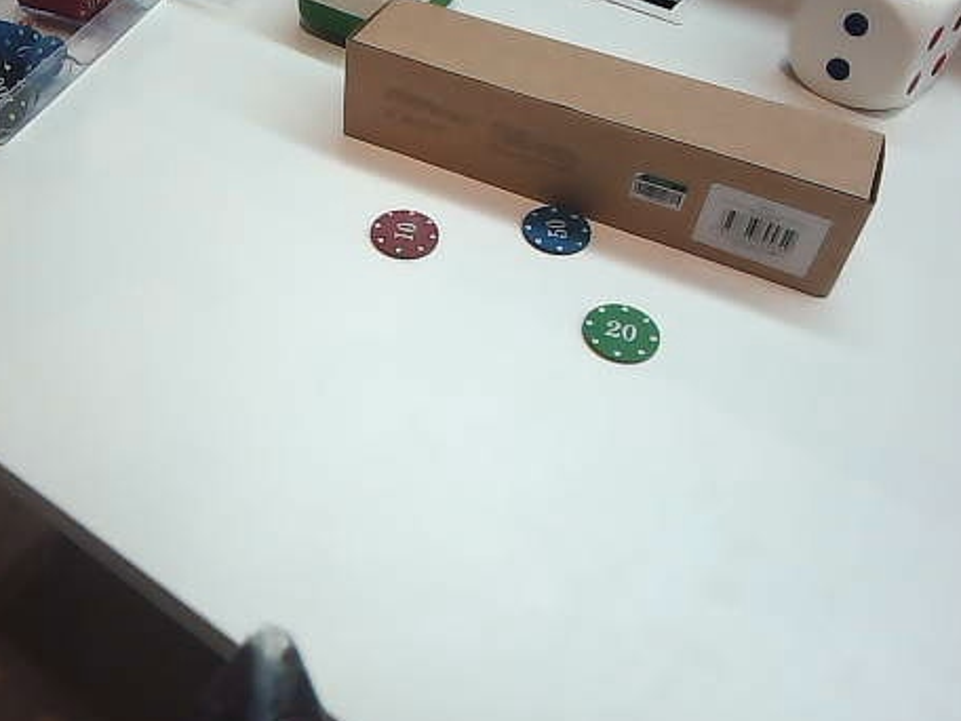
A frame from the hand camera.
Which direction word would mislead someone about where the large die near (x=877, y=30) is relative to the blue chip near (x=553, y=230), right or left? left
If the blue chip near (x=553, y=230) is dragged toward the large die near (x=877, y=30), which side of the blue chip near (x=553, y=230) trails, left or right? left
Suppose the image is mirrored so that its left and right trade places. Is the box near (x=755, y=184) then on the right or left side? left
